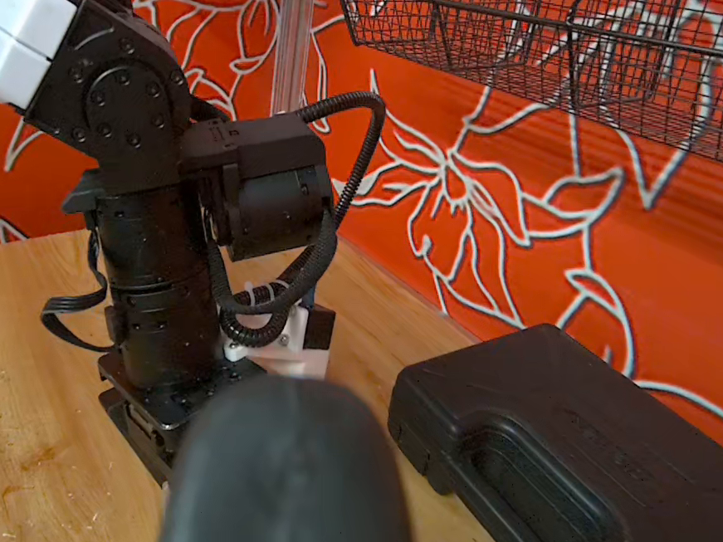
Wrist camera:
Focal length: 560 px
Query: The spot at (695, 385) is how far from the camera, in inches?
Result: 20.7
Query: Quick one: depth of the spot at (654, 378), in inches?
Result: 21.6
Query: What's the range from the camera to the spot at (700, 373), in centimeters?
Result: 51.8
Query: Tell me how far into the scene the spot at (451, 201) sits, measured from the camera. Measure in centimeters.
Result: 67.1
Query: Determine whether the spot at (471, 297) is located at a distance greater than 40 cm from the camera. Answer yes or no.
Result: yes
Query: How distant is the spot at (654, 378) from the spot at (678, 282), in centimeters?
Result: 8.5
